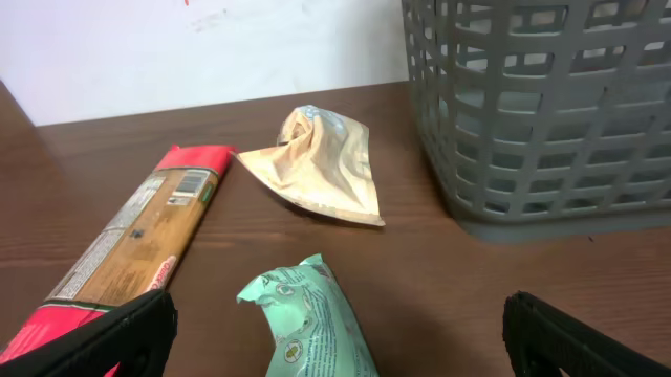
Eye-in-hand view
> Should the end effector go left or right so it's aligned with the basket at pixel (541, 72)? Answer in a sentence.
Relative to the gripper, the basket at pixel (541, 72) is on the right.
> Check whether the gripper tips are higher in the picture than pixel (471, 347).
Yes.
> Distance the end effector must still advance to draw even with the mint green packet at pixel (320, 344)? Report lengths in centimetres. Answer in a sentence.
Looking down the gripper's axis, the fingertips are behind the mint green packet at pixel (320, 344) by 6.7 cm.
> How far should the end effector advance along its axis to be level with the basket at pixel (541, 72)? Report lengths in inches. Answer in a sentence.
Counting only the direction the gripper points, the basket at pixel (541, 72) is ahead of the jaw tips by 5.2 in.
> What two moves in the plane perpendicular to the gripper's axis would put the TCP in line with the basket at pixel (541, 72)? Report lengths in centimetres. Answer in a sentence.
The sideways and vertical offset from the gripper's axis to the basket at pixel (541, 72) is 11.7 cm right and 4.7 cm up.
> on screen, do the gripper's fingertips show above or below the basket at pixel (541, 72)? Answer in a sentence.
In the photo, the gripper's fingertips are below the basket at pixel (541, 72).
